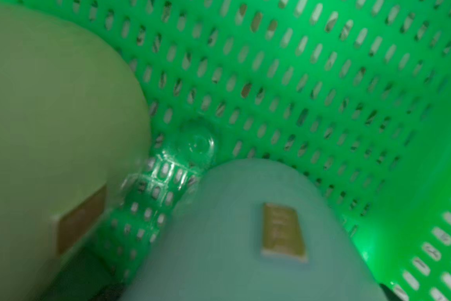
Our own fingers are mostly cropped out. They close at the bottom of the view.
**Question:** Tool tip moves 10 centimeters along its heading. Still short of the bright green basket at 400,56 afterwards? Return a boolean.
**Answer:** false

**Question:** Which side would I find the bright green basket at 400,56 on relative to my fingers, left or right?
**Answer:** My answer: right.

